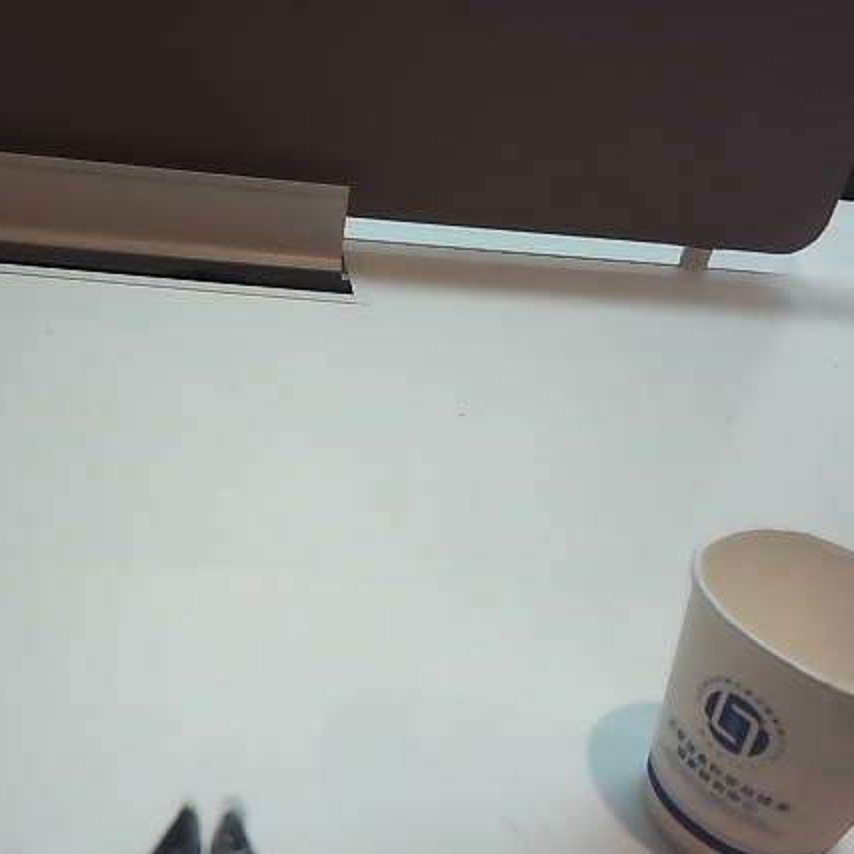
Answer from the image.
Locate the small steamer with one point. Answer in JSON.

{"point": null}

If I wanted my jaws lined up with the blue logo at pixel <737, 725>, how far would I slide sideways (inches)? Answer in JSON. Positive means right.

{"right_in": 4.9}

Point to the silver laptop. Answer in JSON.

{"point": null}

